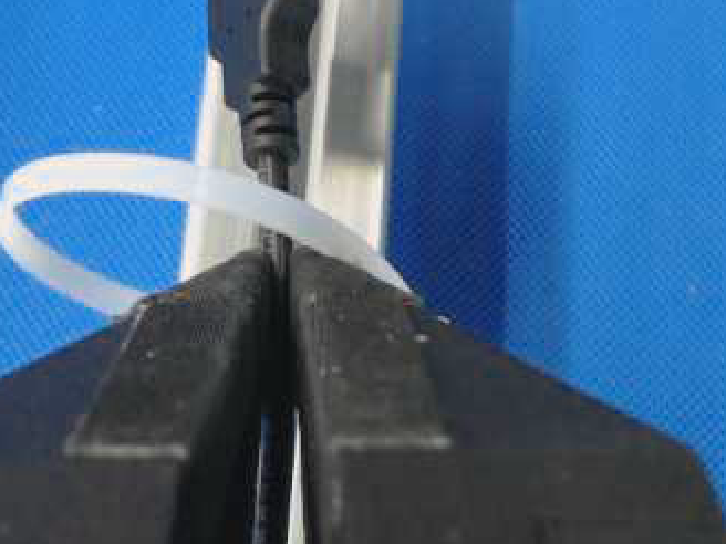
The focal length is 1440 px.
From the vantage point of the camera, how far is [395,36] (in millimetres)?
229

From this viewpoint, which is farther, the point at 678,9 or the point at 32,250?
the point at 678,9

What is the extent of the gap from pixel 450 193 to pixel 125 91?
6.0 cm

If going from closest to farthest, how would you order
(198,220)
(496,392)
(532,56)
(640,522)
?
(640,522) → (496,392) → (198,220) → (532,56)

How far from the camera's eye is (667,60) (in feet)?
0.857

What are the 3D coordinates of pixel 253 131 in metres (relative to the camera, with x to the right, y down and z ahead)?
(-0.013, -0.016, 0.166)

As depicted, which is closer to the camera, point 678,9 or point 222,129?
point 222,129

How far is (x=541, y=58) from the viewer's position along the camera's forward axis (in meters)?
0.259

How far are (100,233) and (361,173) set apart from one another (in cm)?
4.8

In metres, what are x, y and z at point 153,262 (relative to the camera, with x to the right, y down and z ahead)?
(-0.035, -0.002, 0.237)

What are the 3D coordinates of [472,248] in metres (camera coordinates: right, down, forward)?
(0.018, -0.004, 0.243)

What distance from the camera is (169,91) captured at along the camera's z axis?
0.251 meters

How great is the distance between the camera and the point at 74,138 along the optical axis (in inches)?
9.68

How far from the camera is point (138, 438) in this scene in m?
0.086

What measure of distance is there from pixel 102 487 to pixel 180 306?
49 mm

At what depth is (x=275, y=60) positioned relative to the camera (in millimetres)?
166

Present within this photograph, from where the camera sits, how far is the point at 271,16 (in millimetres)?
167

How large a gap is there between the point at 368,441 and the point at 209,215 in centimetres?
12.9

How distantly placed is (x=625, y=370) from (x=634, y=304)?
1.2cm

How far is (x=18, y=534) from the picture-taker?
0.242ft

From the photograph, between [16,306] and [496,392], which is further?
[16,306]

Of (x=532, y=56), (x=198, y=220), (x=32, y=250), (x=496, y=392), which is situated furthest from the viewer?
(x=532, y=56)

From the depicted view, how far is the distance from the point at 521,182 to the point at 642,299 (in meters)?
0.029
